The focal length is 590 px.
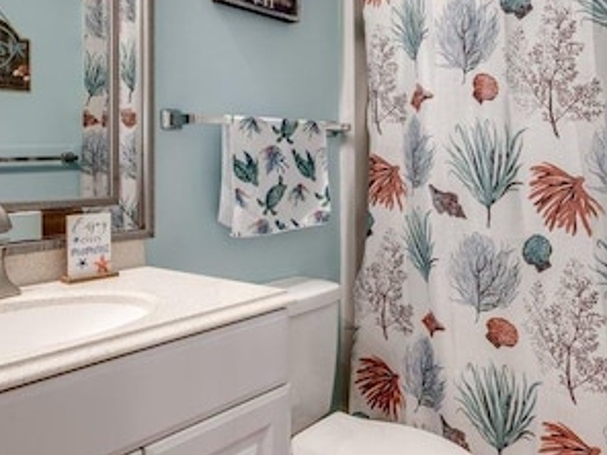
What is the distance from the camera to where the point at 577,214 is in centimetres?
143

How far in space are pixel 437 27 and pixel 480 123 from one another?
32cm

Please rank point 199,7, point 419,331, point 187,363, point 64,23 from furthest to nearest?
point 419,331
point 199,7
point 64,23
point 187,363

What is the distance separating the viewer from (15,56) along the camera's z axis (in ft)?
3.91

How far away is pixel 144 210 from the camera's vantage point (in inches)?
55.3

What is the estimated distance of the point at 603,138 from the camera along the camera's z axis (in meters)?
1.35

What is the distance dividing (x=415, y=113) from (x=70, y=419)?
1.26 meters

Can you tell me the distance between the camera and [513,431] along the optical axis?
1.60 metres

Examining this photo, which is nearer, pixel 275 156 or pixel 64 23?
pixel 64 23

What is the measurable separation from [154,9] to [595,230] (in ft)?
3.89

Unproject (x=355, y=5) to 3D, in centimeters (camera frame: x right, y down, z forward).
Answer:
(18, -76, 193)

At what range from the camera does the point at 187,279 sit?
125 centimetres

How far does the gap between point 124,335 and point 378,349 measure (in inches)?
46.2

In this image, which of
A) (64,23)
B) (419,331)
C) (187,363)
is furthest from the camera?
(419,331)

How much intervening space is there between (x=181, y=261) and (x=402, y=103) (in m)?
0.80

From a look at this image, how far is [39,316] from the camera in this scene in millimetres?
1136

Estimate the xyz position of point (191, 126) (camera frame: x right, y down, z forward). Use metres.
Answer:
(-0.28, -0.26, 1.50)

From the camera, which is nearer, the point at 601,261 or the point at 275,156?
the point at 601,261

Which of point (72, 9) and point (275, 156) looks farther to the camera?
point (275, 156)

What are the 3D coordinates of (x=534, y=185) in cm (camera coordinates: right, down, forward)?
(60, -11, 149)

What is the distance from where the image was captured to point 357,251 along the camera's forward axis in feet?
6.71

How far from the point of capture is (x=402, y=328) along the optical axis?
1.84 metres

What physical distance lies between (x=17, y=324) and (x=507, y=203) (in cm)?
115
